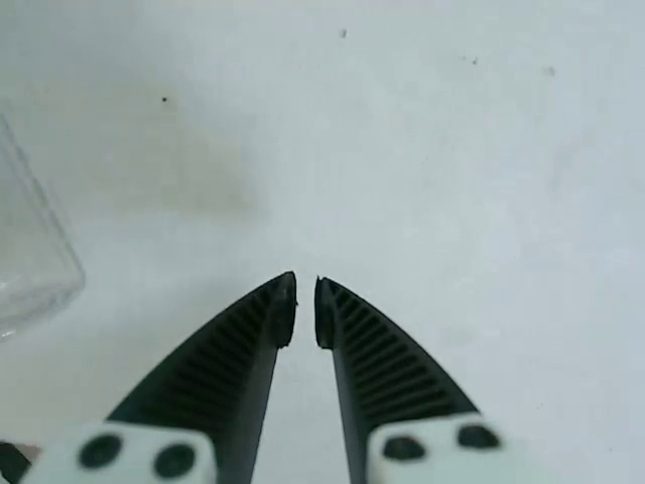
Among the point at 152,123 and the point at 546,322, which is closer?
the point at 152,123

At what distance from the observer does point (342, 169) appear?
15.2cm

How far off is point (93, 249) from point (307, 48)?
9.2 cm

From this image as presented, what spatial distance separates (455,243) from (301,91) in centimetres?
7.9

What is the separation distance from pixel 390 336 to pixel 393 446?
3.6 centimetres

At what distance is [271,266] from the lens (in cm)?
15.9

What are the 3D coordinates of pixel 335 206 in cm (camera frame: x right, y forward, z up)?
(0.6, 15.6, 1.0)

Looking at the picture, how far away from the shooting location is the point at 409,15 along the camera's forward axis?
0.141m

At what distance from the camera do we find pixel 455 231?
169mm

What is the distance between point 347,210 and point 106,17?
0.091 meters

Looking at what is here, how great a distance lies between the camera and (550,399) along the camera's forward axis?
21.2cm

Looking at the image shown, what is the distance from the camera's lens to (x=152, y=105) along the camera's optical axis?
0.445ft

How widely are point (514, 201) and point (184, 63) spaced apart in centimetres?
12.4

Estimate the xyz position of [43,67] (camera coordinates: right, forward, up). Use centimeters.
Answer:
(-7.6, 12.8, 4.7)

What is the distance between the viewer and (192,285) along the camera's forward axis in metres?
0.156

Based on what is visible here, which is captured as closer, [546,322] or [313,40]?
[313,40]

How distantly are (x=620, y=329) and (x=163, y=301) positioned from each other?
195 mm

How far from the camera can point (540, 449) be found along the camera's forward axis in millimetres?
221

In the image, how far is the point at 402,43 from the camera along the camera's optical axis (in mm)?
144

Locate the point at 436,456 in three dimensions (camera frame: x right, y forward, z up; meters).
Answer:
(0.019, 0.072, -0.035)
